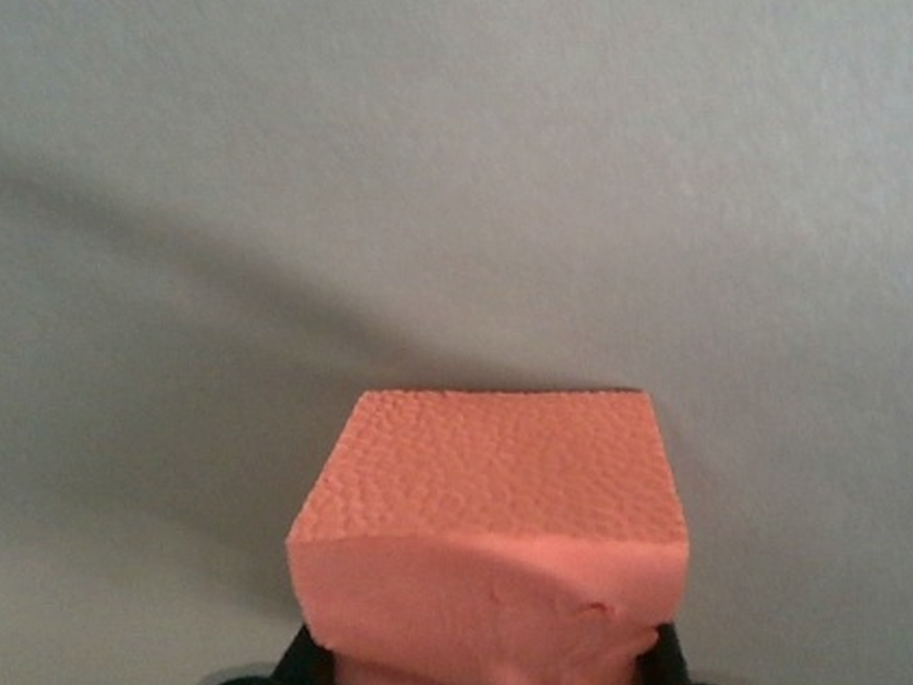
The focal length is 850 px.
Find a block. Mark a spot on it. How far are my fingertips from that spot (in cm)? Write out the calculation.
Where the fingertips would meet: pixel (495, 660), depth ≈ 16.4 cm
Block: pixel (485, 544), depth ≈ 12.4 cm
Ahead = object depth - fingertip depth = 12.4 - 16.4 = -4.0 cm
Right of the fingertips ≈ 0.1 cm
Down from the fingertips ≈ -3.2 cm
Total distance = √(ahead² + right² + down²) = √((-4.0)² + 0.1² + (-3.2)²) = 5.1 cm
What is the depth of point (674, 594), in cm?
12.6
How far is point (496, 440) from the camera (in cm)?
15.2
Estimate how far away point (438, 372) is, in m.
0.17
